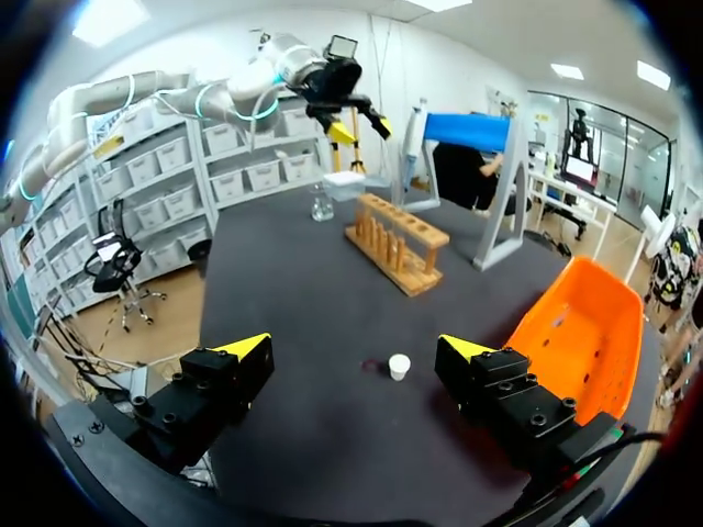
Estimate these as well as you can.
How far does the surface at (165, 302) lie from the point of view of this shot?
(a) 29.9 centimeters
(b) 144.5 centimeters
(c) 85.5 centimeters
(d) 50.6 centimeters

(b) 144.5 centimeters

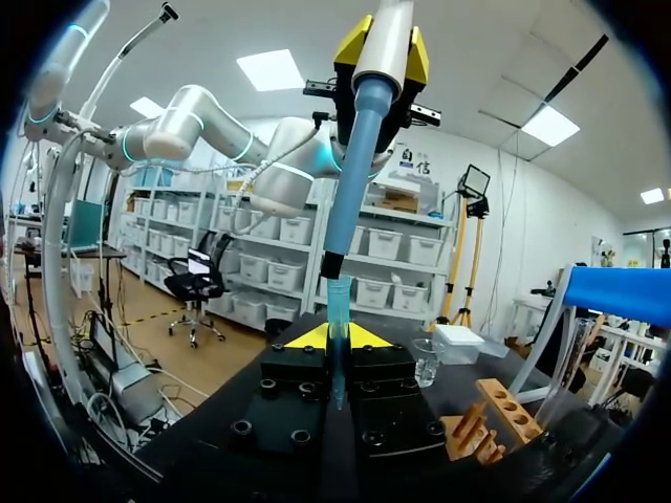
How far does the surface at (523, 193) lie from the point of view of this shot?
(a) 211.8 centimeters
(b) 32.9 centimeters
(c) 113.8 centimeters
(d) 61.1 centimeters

(a) 211.8 centimeters

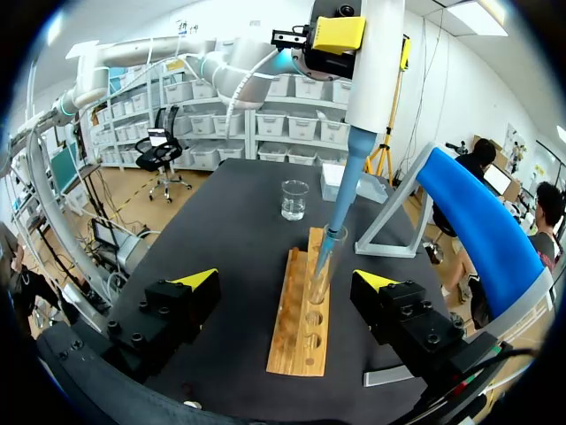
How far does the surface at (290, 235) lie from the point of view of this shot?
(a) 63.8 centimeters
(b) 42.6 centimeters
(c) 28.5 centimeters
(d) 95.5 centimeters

(b) 42.6 centimeters

